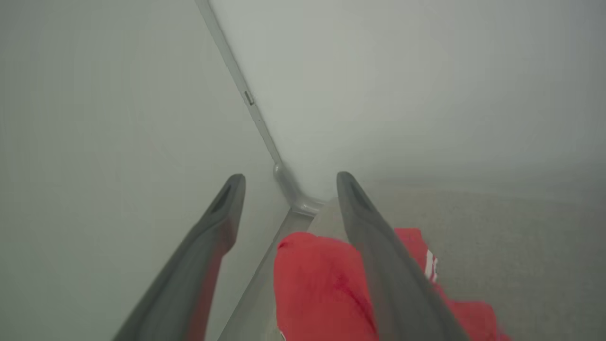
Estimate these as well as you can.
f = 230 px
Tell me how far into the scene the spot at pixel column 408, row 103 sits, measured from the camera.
42.2 cm
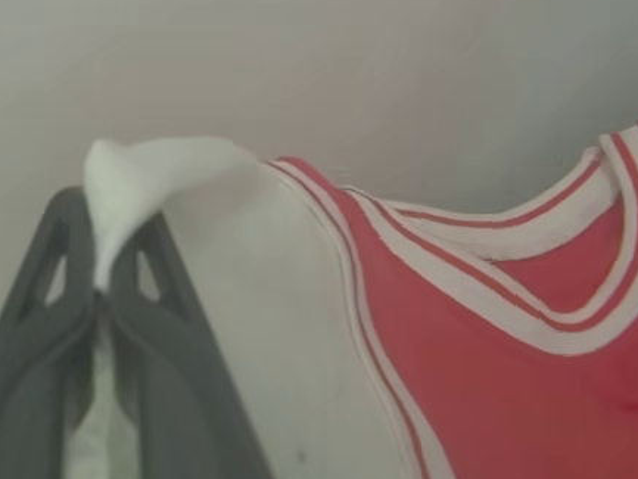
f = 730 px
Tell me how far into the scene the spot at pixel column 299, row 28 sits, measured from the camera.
37.3 cm
